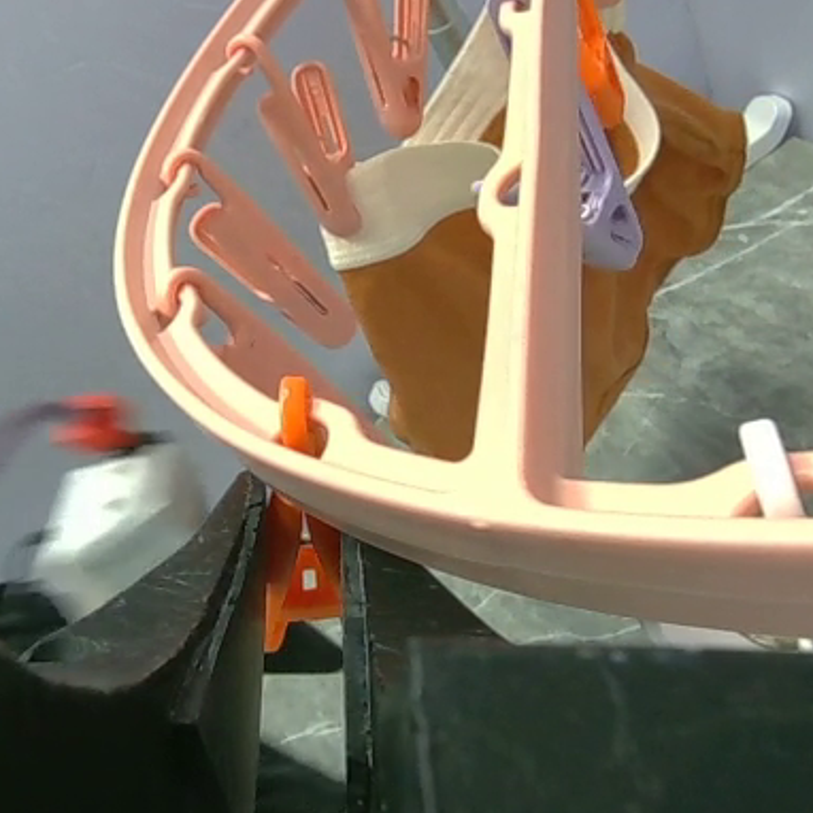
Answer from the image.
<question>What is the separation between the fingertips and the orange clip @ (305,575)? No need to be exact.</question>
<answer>15 millimetres.</answer>
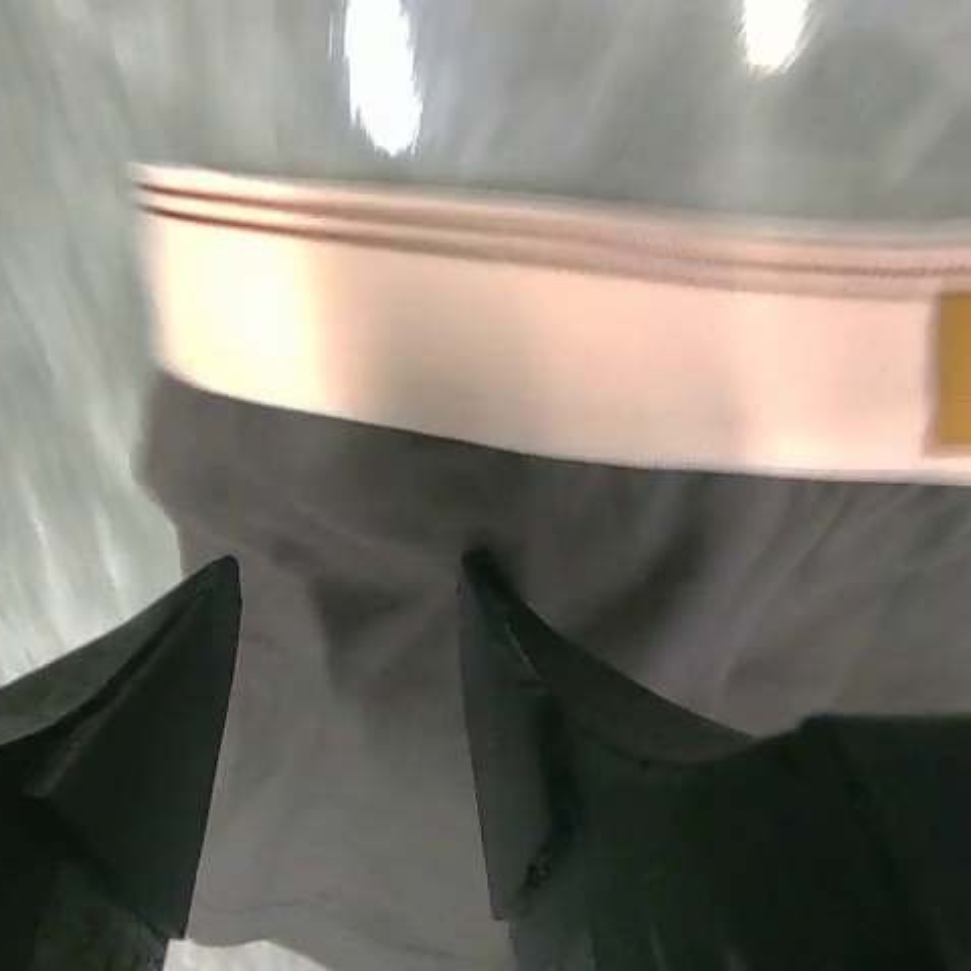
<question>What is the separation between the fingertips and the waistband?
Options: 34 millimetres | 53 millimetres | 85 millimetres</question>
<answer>53 millimetres</answer>
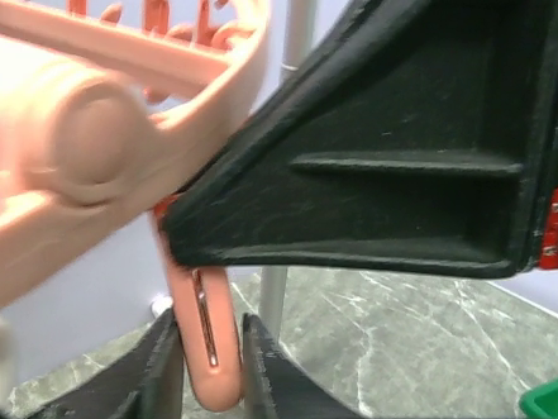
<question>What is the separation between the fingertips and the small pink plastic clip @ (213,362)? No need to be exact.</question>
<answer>27 millimetres.</answer>
